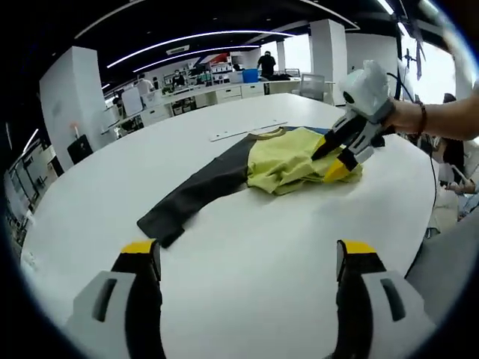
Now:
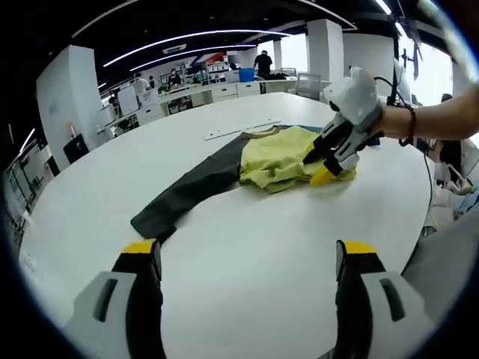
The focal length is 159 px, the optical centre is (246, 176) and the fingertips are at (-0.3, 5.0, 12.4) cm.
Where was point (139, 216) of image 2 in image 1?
[146, 217]
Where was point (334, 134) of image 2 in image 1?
[345, 129]
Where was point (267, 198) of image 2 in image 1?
[275, 200]
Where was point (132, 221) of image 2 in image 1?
[139, 222]
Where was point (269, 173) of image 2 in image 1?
[276, 177]
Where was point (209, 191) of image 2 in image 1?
[217, 192]
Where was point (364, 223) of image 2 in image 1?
[370, 225]
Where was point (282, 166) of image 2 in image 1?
[289, 168]
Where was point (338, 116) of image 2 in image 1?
[350, 110]
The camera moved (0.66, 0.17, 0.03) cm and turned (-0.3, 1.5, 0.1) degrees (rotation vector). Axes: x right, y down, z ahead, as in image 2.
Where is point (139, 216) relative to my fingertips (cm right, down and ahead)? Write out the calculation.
Same point in image 1: (146, 217)
Lens distortion: too large to triangulate
Depth by eye ≈ 24.8 cm
Right of the camera ≈ -20.7 cm
Down from the camera ≈ 7.8 cm
Offset = (right, down, depth) − fingertips = (-20.7, 7.8, 24.8) − (-0.3, 5.0, 12.4) = (-20.4, 2.8, 12.4) cm
Between the fingers? no
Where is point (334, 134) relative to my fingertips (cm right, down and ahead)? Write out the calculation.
Same point in image 1: (345, 129)
Lens distortion: too large to triangulate
Depth by eye ≈ 24.7 cm
Right of the camera ≈ 15.8 cm
Down from the camera ≈ -7.4 cm
Offset = (right, down, depth) − fingertips = (15.8, -7.4, 24.7) − (-0.3, 5.0, 12.4) = (16.1, -12.4, 12.3) cm
Between the fingers? no
